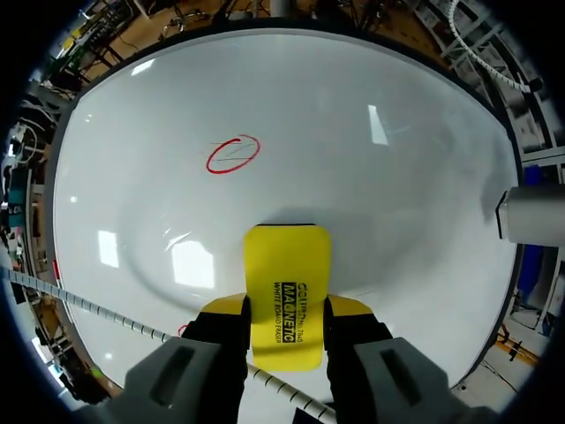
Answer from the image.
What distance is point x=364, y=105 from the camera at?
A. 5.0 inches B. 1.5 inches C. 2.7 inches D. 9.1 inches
A. 5.0 inches
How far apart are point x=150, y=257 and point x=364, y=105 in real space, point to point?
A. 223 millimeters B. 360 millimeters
A. 223 millimeters
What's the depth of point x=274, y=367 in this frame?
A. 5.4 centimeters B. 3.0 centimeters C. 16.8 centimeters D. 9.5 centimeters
D. 9.5 centimeters
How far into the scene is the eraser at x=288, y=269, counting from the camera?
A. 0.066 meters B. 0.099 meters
B. 0.099 meters
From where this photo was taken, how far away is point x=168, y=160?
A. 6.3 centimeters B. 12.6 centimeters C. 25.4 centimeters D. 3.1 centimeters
B. 12.6 centimeters
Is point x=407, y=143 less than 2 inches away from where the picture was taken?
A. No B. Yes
A. No
